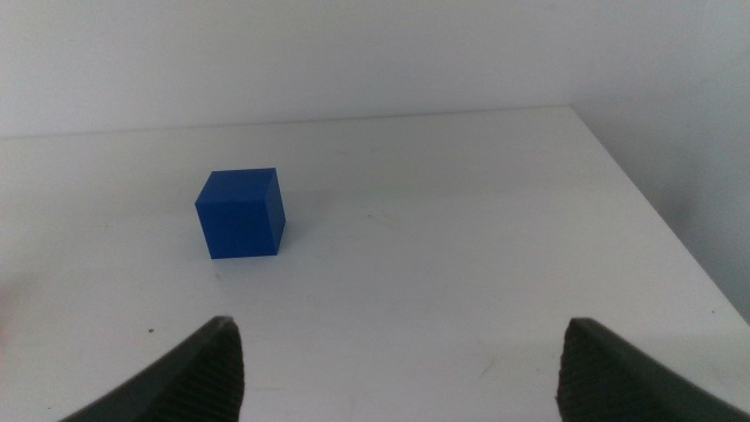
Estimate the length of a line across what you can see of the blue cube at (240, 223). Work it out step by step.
Actual span ≈ 6.8 cm
Endpoints: (237, 169), (243, 256)
Span in the image = sqrt((243 - 237)^2 + (256 - 169)^2) = 87 px
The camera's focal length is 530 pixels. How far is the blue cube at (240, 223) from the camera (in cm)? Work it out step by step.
Distance from the camera = focal length * actual span / span in the image = 530 * 6.8 / 87 = 41.4 cm
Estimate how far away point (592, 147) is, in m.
0.542
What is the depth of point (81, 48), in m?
0.613
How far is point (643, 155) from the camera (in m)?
0.678
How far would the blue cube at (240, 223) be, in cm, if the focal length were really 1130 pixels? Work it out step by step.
Distance from the camera = focal length * actual span / span in the image = 1130 * 6.8 / 87 = 88.3 cm
